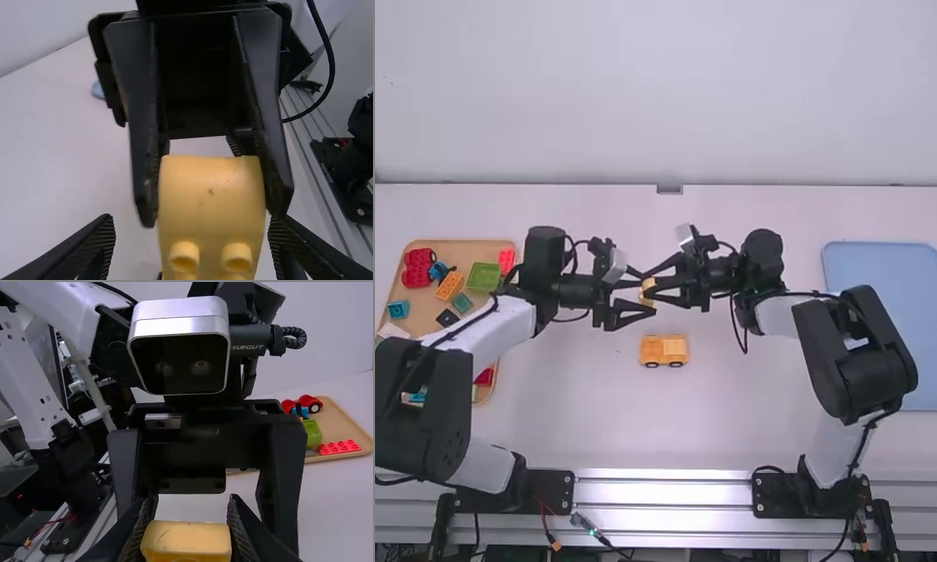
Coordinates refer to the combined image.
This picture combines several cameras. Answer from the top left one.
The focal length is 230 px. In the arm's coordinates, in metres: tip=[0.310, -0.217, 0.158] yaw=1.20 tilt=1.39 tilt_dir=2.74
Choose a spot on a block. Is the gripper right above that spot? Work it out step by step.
Block: pixel (211, 202)
Going straight down, the gripper lands at: (192, 224)
Error right in the picture ≈ -0.001 m
Error up in the picture ≈ -0.014 m, after correcting for the viewing angle (in raw pixels, the point is above the landing spot)
Picture right, in the arm's axes = (cos(yaw), sin(yaw)) = (cos(1.20), sin(1.20)) = (0.362, 0.932)
Picture up, in the arm's axes = (-sin(yaw), cos(yaw)) = (-0.932, 0.362)
Move = error right · picture right + error up · picture up = -0.001 · (0.362, 0.932) + (-0.014) · (-0.932, 0.362) = (0.013, -0.006) m
Goal = tip + move = (0.310, -0.217) + (0.013, -0.006) = (0.323, -0.223) m
Distance to move = √(0.013² + (-0.006)²) = 0.014 m
Lined up (within 0.02 m)? 0.014 < 0.02, so yes
